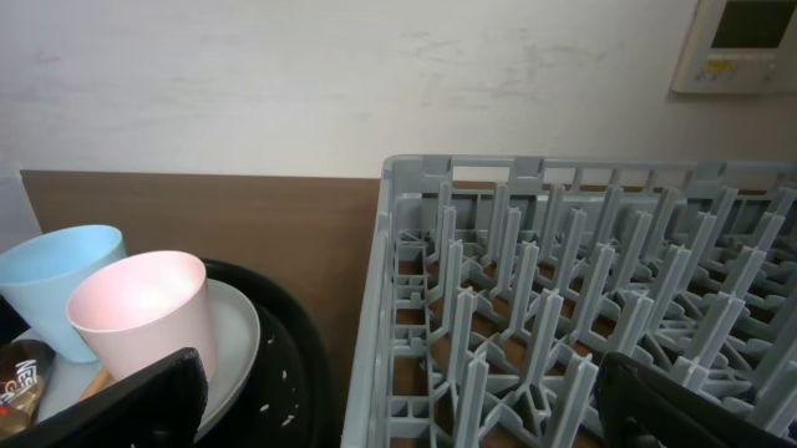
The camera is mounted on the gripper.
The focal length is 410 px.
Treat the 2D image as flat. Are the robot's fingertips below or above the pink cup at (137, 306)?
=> below
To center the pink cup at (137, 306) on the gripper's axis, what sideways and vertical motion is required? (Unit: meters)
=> left: 0.182 m / down: 0.100 m
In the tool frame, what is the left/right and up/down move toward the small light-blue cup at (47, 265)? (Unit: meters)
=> left: 0.264 m / down: 0.084 m
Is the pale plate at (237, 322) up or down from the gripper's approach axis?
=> down
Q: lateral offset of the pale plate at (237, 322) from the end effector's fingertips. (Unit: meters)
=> left: 0.132 m
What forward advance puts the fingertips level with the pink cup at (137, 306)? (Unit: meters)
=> 0.159 m
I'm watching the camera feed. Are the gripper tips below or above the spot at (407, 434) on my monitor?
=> above
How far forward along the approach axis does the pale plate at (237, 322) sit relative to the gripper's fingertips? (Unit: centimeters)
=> 19.6 cm
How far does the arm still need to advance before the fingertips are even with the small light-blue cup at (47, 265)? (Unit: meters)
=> 0.189 m
